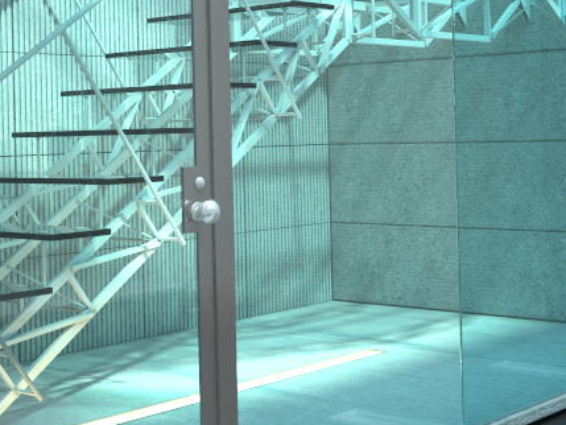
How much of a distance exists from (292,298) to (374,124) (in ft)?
1.76

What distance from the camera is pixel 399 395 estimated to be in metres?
3.15

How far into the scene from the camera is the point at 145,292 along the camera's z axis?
2455mm

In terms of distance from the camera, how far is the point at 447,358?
131 inches

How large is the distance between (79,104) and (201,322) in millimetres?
572

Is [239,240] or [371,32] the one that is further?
[371,32]

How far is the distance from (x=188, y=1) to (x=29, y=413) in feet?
3.02

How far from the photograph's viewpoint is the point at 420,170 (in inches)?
126

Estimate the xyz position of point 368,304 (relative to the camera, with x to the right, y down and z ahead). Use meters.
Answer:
(0.22, 0.23, 3.04)

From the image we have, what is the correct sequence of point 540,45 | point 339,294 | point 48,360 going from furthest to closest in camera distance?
1. point 540,45
2. point 339,294
3. point 48,360

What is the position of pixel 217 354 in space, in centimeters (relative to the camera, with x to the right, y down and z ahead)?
(-15, 31, 261)

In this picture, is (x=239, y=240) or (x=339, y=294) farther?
(x=339, y=294)

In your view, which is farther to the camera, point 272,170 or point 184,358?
point 272,170

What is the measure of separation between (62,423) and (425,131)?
138cm

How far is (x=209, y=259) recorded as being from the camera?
259 centimetres

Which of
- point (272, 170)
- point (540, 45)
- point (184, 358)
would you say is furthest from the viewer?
point (540, 45)

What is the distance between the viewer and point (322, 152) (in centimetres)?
288

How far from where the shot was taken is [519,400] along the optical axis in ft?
10.7

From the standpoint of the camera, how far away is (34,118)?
222cm

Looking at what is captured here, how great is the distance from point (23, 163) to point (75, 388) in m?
0.46

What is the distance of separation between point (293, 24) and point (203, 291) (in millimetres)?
684

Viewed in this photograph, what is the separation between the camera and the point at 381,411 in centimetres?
309

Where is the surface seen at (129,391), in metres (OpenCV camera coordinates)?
(-0.31, 0.36, 2.43)
